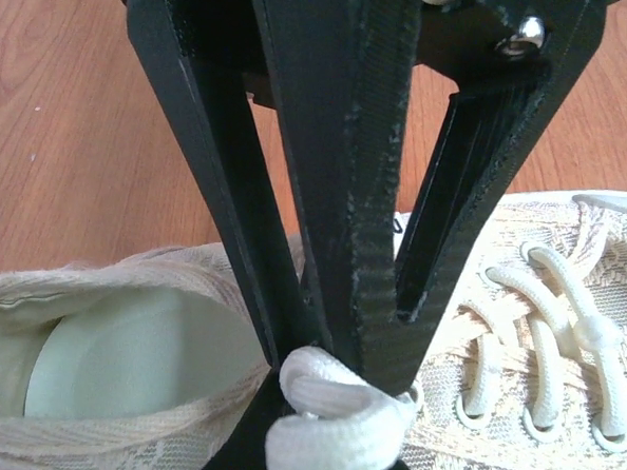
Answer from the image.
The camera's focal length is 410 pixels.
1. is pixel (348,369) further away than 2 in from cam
Yes.
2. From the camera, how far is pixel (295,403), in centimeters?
The depth is 6.6 cm.
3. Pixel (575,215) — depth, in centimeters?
The depth is 12.0 cm.
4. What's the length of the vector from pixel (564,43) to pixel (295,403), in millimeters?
Roughly 73 mm.
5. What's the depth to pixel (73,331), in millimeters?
It's about 121 mm away.
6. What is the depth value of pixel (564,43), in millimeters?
It's about 68 mm away.
